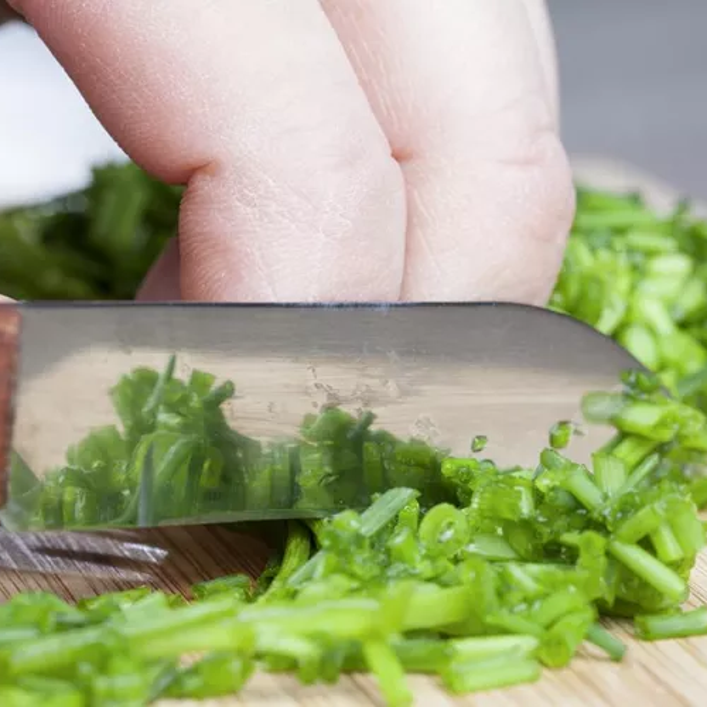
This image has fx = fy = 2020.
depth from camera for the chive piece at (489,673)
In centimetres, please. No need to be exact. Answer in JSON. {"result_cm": 22}
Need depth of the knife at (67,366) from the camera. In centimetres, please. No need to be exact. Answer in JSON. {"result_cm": 22}
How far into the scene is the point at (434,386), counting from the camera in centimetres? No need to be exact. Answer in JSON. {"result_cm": 25}
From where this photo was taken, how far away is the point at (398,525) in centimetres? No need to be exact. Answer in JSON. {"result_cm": 24}
